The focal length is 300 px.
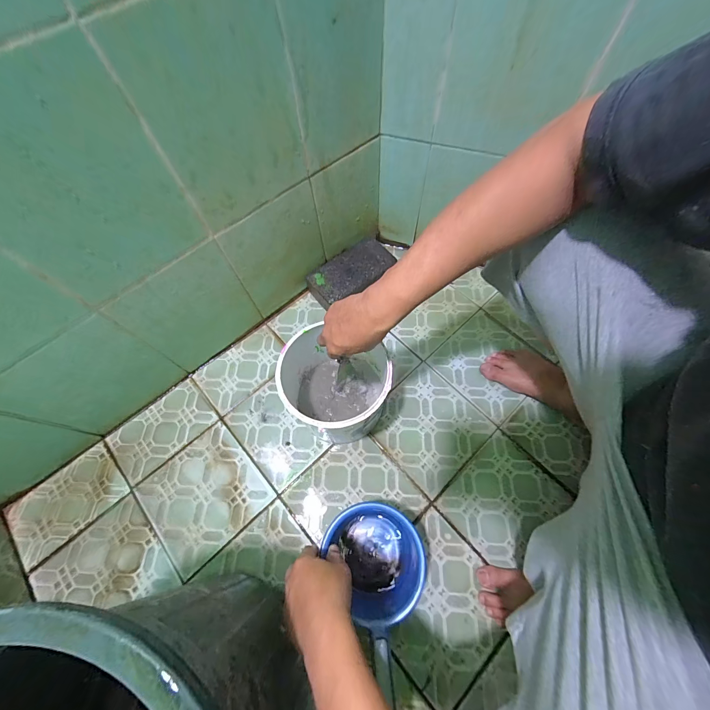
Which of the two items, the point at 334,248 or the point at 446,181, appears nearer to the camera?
the point at 446,181

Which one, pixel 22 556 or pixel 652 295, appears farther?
pixel 22 556

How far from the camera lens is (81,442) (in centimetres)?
60.3

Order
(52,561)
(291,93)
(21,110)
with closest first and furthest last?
(21,110) < (291,93) < (52,561)

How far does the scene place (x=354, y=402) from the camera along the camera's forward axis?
2.021 ft

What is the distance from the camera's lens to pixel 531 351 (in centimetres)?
66.5

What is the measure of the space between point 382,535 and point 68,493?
608 mm

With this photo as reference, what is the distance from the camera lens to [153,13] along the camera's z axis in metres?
0.29

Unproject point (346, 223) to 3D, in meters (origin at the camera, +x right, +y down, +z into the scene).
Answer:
(-0.020, -0.304, 0.700)

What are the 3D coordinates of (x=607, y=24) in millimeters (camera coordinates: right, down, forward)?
(324, -425, 390)

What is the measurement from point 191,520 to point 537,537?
0.57 meters

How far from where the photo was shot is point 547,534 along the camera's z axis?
392 millimetres

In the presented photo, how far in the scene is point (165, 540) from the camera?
0.55 metres

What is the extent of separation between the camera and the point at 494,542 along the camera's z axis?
1.753ft

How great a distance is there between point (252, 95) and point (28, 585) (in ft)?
2.86

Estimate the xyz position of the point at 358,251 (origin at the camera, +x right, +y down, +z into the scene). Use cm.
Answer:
(0.7, -25.4, 74.7)

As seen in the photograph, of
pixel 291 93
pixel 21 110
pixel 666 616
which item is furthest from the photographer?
pixel 291 93

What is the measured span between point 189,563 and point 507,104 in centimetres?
93.8

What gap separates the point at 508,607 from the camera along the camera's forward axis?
1.571 feet

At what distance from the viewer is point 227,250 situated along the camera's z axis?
1.769ft

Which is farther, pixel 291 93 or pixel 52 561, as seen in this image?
pixel 52 561

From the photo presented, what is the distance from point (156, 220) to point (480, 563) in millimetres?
747

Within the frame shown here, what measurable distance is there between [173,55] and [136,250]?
0.24m
